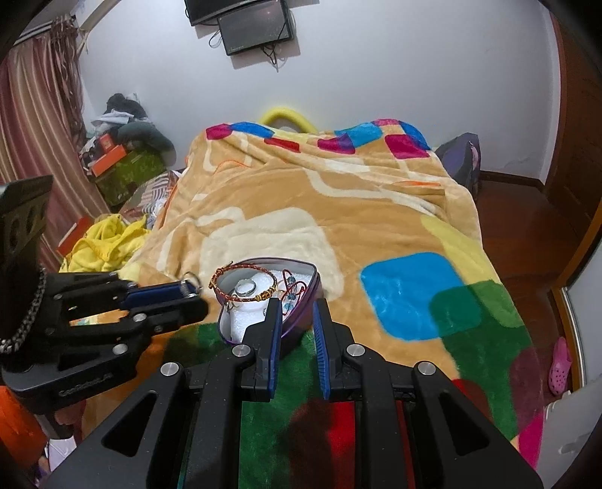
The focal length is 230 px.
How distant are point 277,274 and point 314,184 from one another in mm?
187

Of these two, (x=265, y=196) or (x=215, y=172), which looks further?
(x=215, y=172)

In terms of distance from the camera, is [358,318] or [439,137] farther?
[439,137]

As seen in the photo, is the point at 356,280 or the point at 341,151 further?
the point at 341,151

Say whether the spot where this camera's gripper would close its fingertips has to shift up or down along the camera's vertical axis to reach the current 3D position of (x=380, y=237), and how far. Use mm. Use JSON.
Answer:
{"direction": "up", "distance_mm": 49}

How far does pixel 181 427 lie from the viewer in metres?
0.048

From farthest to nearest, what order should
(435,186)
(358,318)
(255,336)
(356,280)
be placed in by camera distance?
(435,186) → (356,280) → (358,318) → (255,336)

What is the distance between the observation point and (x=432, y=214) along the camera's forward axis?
0.328 m

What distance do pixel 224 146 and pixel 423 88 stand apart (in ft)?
3.862

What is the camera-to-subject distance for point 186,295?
0.499 ft

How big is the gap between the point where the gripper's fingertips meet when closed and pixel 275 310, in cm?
2.6

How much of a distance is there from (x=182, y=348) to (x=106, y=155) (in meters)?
1.619

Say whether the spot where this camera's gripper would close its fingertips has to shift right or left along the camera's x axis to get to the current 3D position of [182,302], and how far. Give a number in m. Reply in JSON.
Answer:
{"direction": "left", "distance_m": 0.070}

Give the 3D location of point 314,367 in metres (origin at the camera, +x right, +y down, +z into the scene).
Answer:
(0.016, 0.092, 0.164)

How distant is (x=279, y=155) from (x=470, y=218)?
1.588 ft

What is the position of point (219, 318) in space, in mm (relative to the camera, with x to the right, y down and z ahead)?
(-61, 58, 180)

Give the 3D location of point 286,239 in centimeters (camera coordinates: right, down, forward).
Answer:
(-0.8, -1.2, 29.7)

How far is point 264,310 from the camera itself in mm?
194

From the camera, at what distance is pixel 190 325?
0.712 feet

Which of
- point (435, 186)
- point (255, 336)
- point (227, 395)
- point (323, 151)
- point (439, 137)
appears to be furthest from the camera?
point (439, 137)

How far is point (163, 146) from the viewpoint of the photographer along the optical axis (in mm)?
1460

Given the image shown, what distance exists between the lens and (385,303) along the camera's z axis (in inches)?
7.72

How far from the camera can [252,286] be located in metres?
0.222

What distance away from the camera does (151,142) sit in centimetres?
136.5

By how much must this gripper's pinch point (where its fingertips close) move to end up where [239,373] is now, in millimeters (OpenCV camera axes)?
(-19, 5, -60)

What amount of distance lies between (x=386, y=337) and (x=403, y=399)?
0.121 metres

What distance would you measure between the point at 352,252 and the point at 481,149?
1629mm
